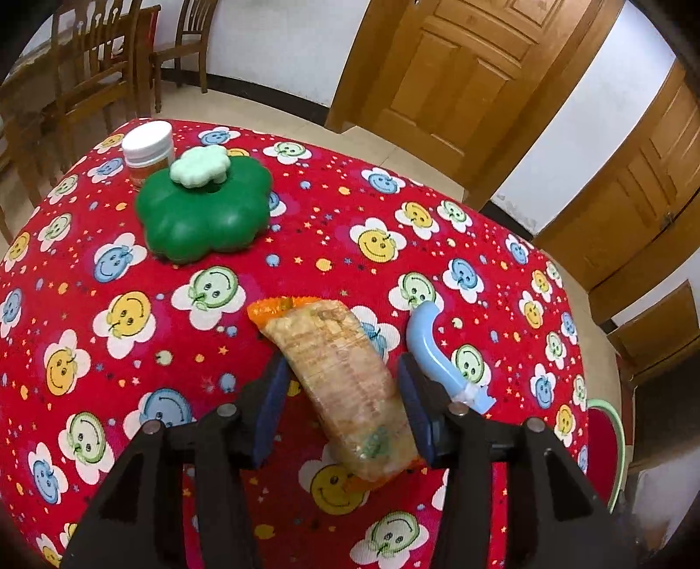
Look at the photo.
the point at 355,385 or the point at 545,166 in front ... point at 355,385
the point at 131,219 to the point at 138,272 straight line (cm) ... 4.7
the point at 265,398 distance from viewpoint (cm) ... 8.2
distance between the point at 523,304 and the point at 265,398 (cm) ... 22.4
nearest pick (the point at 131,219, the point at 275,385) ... point at 275,385
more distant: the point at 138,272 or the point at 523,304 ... point at 523,304
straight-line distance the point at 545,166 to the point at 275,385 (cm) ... 143.7
